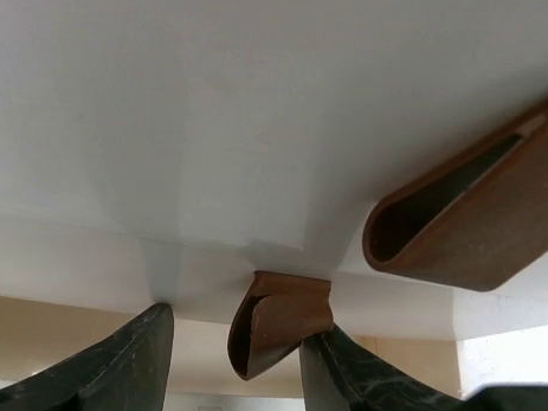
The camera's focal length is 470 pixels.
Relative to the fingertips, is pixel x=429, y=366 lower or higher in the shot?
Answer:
lower
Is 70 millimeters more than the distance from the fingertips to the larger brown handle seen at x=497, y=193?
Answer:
no
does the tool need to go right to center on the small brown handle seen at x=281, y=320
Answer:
yes
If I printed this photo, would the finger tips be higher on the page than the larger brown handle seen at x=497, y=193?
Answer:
no
